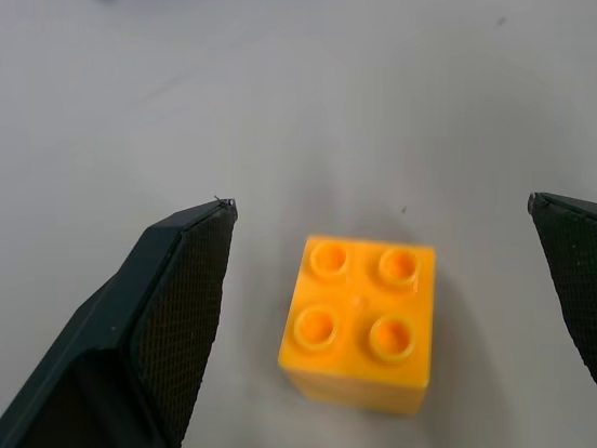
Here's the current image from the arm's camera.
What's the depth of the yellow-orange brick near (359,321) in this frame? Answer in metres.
Somewhere near 0.11 metres.
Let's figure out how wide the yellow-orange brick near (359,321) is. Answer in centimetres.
Looks like 4 centimetres.
